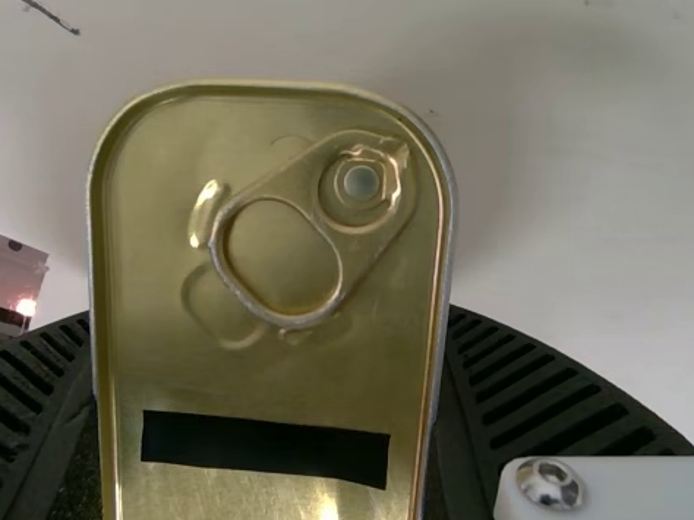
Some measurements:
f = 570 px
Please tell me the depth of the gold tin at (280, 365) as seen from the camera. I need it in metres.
0.093 metres
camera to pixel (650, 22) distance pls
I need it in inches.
5.9 inches
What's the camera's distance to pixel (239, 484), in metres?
0.096 metres
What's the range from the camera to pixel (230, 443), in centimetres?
9.5 centimetres
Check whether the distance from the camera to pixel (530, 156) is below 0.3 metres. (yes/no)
yes
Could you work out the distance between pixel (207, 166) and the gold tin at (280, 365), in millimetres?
34 millimetres
